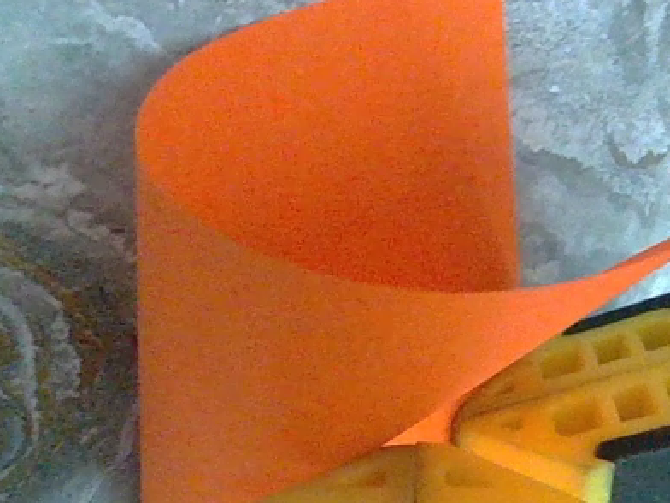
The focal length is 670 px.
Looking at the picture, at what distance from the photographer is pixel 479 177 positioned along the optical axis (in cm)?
13.2

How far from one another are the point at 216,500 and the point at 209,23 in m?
0.063

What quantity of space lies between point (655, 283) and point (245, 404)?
0.176m

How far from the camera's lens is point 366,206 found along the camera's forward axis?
0.110m

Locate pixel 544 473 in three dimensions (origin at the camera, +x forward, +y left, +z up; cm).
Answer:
(13.1, -4.2, -4.4)

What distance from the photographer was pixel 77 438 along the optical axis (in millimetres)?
94

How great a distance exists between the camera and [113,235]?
0.089 m

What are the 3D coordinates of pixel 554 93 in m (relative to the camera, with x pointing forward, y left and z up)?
(0.146, -0.049, 0.036)

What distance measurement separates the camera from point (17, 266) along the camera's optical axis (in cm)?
8.2

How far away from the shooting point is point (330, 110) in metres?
0.100

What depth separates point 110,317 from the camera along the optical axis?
0.092 m

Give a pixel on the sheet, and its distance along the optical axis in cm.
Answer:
[310, 213], 10.2 cm

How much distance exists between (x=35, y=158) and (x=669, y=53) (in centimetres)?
16.8

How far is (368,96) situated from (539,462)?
8.0cm

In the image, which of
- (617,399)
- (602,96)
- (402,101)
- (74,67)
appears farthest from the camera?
(602,96)

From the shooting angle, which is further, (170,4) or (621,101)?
(621,101)

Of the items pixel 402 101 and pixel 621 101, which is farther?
pixel 621 101

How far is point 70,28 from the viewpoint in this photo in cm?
7.8
